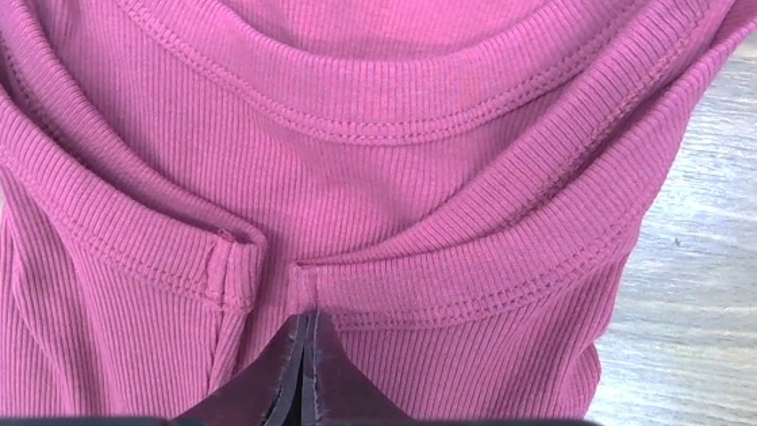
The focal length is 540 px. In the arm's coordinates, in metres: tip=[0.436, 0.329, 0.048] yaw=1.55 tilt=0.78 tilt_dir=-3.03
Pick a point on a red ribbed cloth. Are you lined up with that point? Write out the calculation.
Red ribbed cloth: pixel (407, 133)
Spot straight below the gripper: (313, 319)
Error right in the picture ≈ 0.027 m
Error up in the picture ≈ 0.053 m
Picture right, in the arm's axes = (cos(yaw), sin(yaw)) = (cos(1.55), sin(1.55)) = (0.021, 1.000)
Picture up, in the arm's axes = (-sin(yaw), cos(yaw)) = (-1.000, 0.021)
Move = error right × picture right + error up × picture up = 0.027 × (0.021, 1.000) + 0.053 × (-1.000, 0.021) = (-0.052, 0.028) m
Target = tip + move = (0.436, 0.329) + (-0.052, 0.028) = (0.384, 0.357) m
Length of the move = √((-0.052)² + 0.028²) = 0.059 m
Lined up (within 0.02 m)? 0.059 ≥ 0.02, so no
